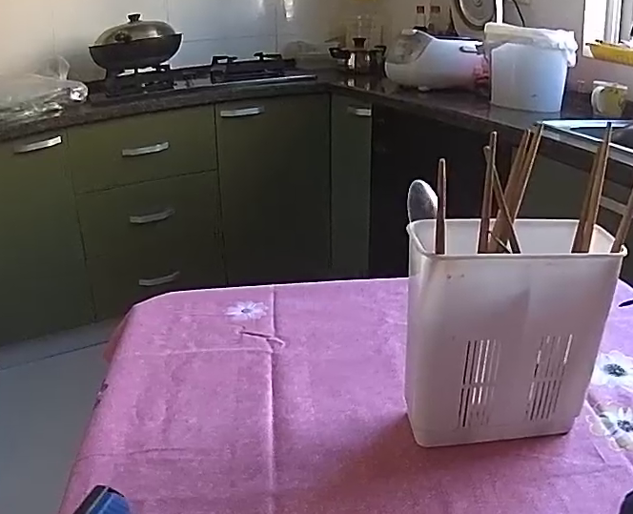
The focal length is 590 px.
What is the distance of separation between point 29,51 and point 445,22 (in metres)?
1.55

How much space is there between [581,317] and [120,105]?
1.60 m

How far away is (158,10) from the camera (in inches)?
82.81

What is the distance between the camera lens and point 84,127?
1645mm

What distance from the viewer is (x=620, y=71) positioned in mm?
1451

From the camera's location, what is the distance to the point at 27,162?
1.60 meters

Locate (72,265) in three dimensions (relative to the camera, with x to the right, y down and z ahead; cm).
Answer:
(-79.0, 1.1, 178.9)

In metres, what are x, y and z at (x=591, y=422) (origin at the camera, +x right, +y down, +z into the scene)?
(0.223, 0.131, 0.424)

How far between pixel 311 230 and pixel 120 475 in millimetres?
1752

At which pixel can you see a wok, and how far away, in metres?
(136,50), 1.786 metres

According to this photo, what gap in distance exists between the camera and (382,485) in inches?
14.93

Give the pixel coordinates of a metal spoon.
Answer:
[422, 202]

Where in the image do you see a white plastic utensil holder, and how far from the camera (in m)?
[513,336], 0.371 m

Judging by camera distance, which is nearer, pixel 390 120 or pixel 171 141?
pixel 390 120

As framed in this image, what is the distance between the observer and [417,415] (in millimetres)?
404

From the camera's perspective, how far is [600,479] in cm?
36.6

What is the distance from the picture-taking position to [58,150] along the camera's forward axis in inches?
64.34

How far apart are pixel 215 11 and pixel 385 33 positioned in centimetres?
70.5

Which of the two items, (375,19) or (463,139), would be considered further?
(375,19)

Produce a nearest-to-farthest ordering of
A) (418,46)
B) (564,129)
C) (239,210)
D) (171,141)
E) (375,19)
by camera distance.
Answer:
(564,129), (418,46), (171,141), (239,210), (375,19)
